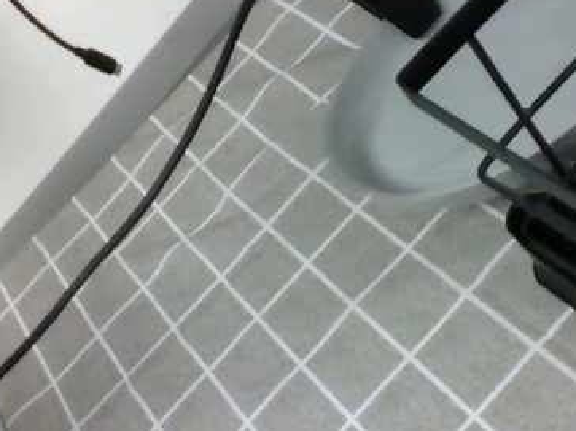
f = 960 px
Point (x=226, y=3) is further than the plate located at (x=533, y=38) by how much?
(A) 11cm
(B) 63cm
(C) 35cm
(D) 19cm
D
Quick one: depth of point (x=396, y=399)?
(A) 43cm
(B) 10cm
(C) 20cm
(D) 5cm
A
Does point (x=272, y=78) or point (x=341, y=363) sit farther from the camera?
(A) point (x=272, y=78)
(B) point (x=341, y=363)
A
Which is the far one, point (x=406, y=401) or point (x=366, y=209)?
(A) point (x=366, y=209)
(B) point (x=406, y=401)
A
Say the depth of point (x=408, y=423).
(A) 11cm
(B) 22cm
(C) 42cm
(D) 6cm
C
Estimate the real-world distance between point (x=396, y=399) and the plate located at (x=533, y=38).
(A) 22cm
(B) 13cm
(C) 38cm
A
